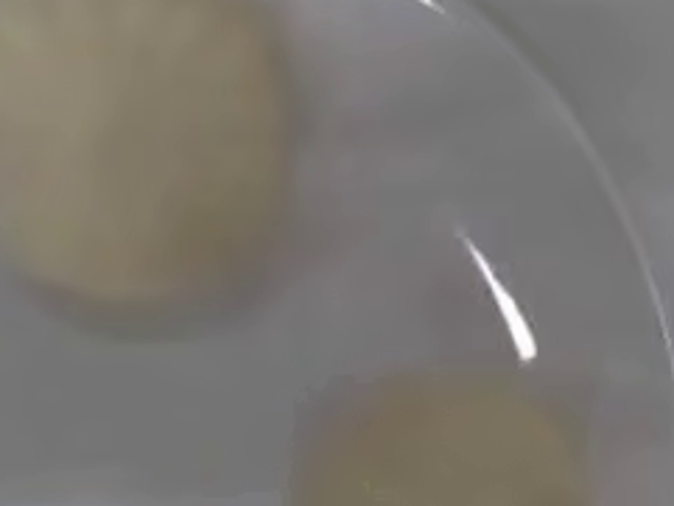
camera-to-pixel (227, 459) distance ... 239 millimetres
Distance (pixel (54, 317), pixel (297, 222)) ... 66 millimetres
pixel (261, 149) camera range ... 244 millimetres
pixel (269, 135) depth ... 244 millimetres
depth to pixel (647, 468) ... 266 millimetres
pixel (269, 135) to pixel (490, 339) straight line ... 82 millimetres
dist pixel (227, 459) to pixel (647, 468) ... 124 millimetres
